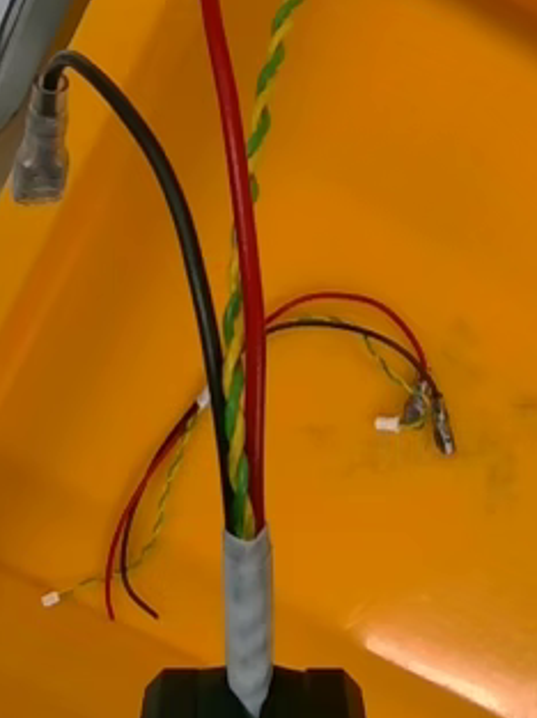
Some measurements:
nearer of the spot at column 212, row 216 and the spot at column 106, row 5 - The spot at column 106, row 5.
lens-to-spot at column 343, row 567 distance - 34.7 centimetres.
the spot at column 26, row 680 distance from lens - 31.9 centimetres.
the spot at column 347, row 274 camera distance - 30.4 centimetres.
